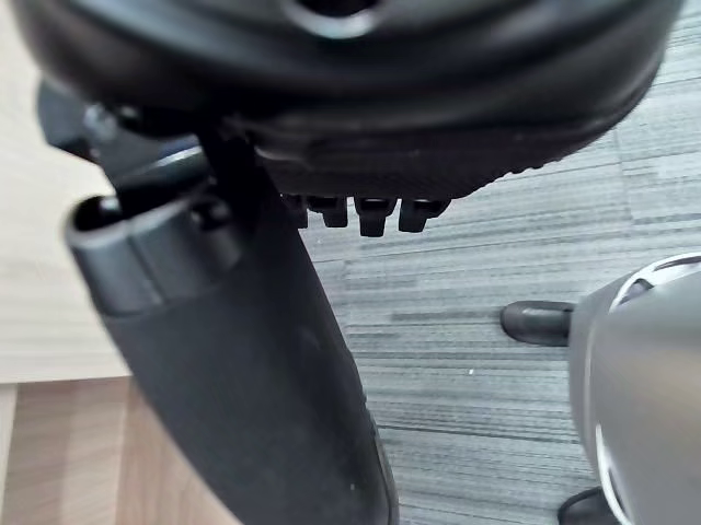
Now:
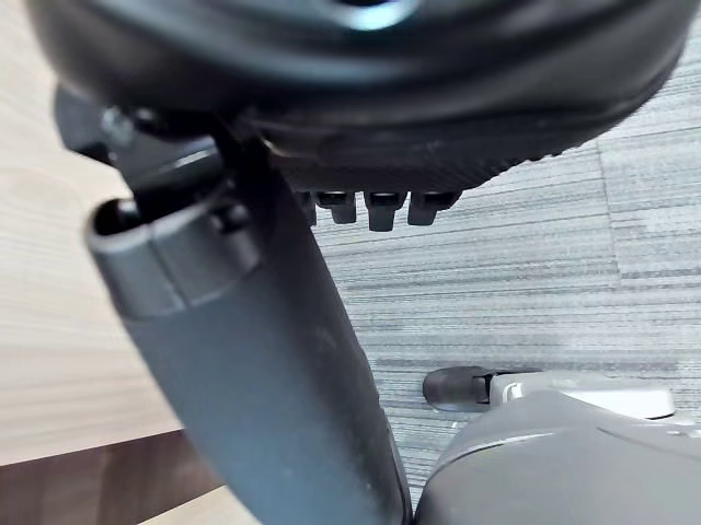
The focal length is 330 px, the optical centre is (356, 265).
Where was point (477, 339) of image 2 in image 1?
[491, 290]
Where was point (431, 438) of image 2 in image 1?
[449, 385]
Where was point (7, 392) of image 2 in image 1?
[47, 316]
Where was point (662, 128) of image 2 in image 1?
[671, 78]
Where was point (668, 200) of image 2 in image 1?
[678, 147]
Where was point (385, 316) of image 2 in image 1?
[399, 273]
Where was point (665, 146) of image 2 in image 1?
[674, 95]
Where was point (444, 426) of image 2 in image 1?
[460, 373]
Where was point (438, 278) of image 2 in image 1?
[452, 233]
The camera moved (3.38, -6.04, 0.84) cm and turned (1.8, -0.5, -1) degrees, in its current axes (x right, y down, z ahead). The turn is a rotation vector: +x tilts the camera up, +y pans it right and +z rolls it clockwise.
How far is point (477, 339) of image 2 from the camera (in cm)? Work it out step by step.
In image 1: (491, 290)
Lens distortion: small
Without the rotation = (491, 290) rotated by (-1.8, 0.5, 1) degrees = (494, 303)
Shift in y = 303 - 339 = -36 px
Pixels from centre = 303 - 265 = 38 px
Depth = (focal length * move down - pixels from centre * move ahead) / shift = (330 * (-6.04) - 38 * 0.84) / (-36) = (-1993.2 - 31.92) / (-36) = -2025.12 / (-36) = 56.3 cm
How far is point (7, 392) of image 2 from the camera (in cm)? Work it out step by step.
In image 1: (47, 316)
Lens distortion: too large to triangulate
Depth: about 27.5 cm
